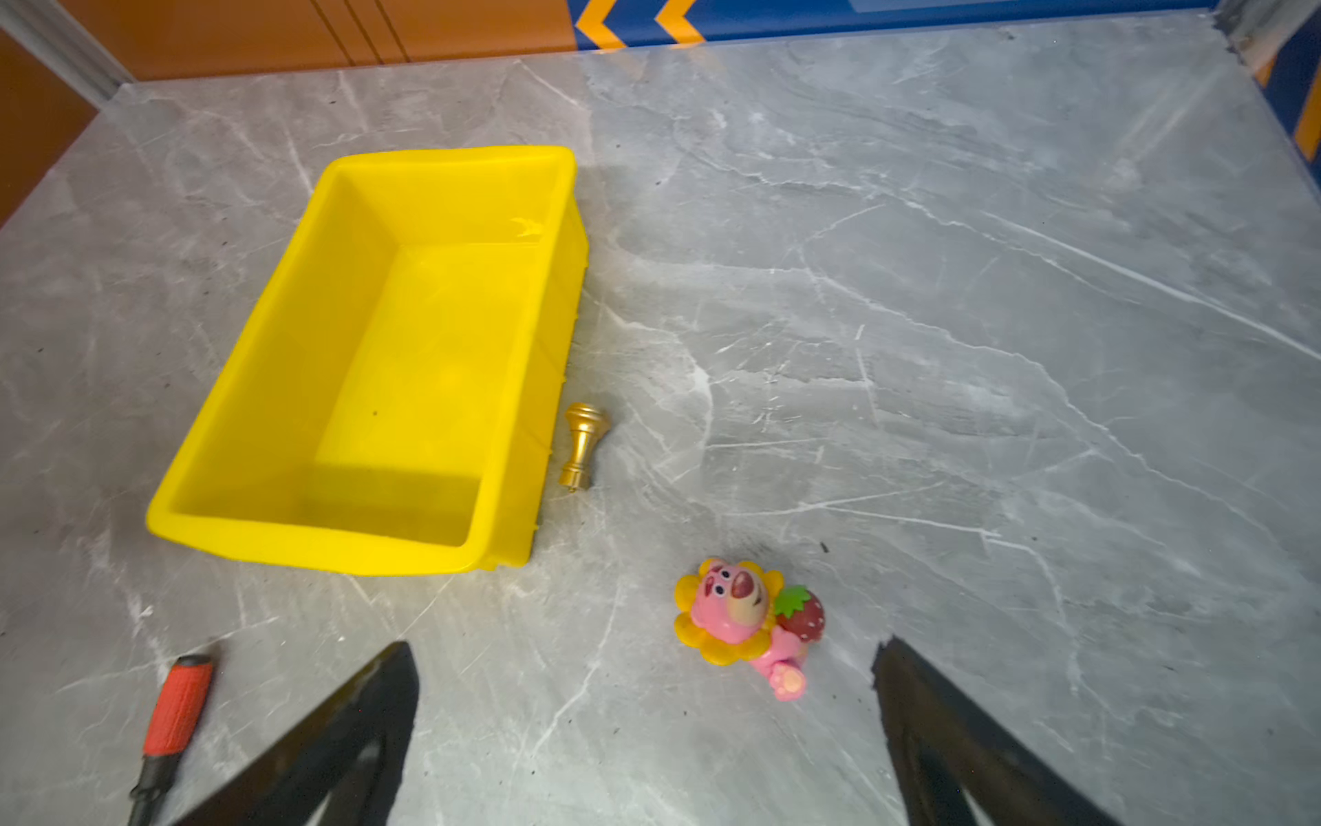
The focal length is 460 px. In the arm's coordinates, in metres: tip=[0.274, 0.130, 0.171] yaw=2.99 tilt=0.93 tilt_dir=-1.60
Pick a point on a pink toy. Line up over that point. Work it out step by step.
Pink toy: pixel (744, 618)
Spot straight below the gripper: (685, 649)
Gap right in the picture ≈ 0.027 m
Gap up in the picture ≈ 0.011 m
Picture right, in the arm's axes = (cos(yaw), sin(yaw)) = (cos(2.99), sin(2.99)) = (-0.989, 0.151)
Picture up, in the arm's axes = (-sin(yaw), cos(yaw)) = (-0.151, -0.989)
Move = gap right · picture right + gap up · picture up = 0.027 · (-0.989, 0.151) + 0.011 · (-0.151, -0.989) = (-0.028, -0.007) m
Target = tip + move = (0.274, 0.130) + (-0.028, -0.007) = (0.246, 0.123) m
Length of the move = √((-0.028)² + (-0.007)²) = 0.029 m
Lined up to begin with (within 0.02 m)? 0.029 ≥ 0.02, so no
